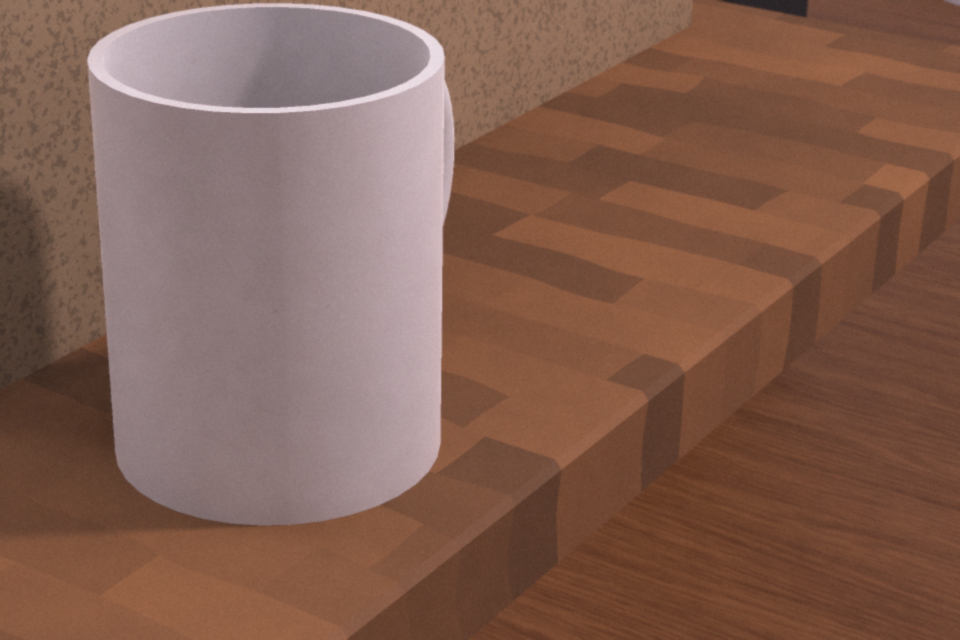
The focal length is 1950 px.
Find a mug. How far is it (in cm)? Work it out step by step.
Location: (272, 256)
Edge pixels: (103, 276), (441, 251)
Apparent size = √((441 - 103)² + (276 - 251)²) = 339 px
Physical size ≈ 7.5 cm
Distance from the camera = focal length · physical size / apparent size = 1950 · 7.5 / 339 = 43.1 cm
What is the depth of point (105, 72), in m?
0.41
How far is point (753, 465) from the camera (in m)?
2.26
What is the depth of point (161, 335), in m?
0.42
